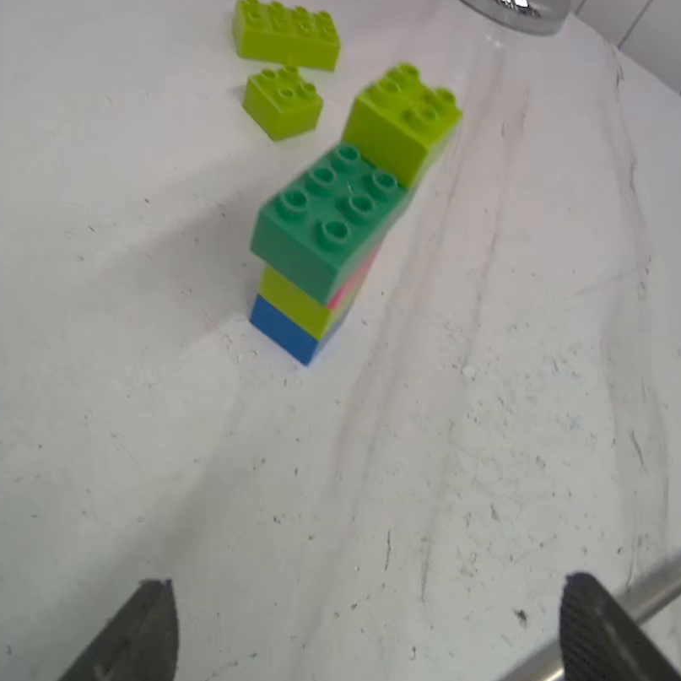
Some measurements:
Let's figure out how wide the lime rectangular brick at <403, 115> is.

34 millimeters

Find which of the green toy block at <279, 34> and the lime rectangular brick at <403, 115> lies farther from the camera.

The green toy block

